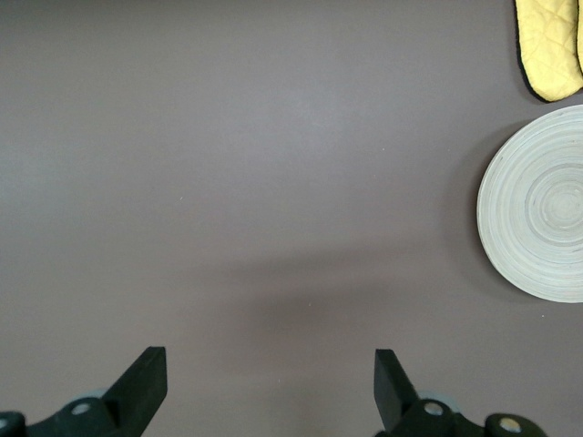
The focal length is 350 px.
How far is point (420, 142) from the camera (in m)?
0.55
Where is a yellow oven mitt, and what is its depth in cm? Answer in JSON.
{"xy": [547, 22], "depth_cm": 51.7}
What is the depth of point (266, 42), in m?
0.54
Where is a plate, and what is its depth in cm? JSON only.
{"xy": [531, 188], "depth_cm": 54.3}
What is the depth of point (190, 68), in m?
0.55
